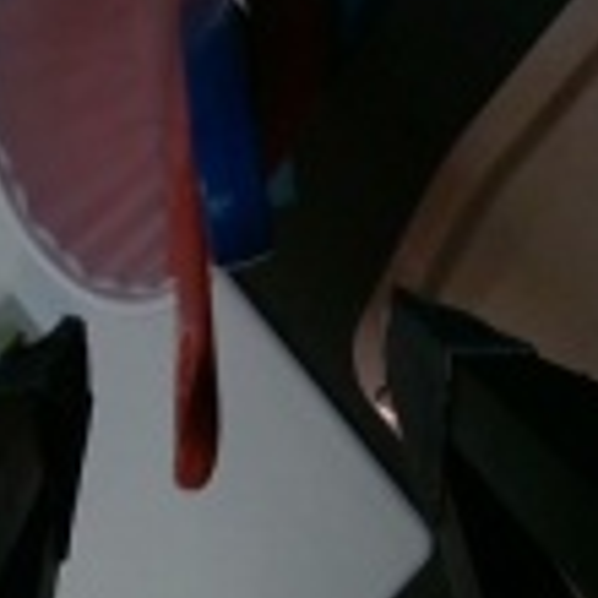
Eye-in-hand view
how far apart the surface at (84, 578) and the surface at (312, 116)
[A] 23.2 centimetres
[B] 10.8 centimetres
[A]
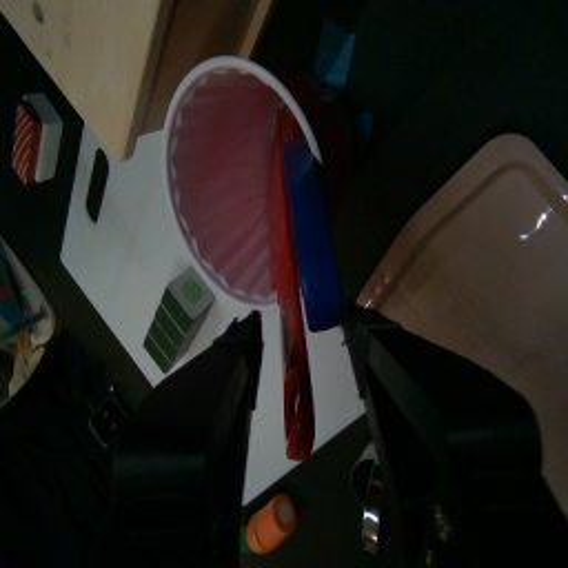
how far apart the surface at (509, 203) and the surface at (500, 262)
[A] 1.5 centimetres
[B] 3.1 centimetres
[B]
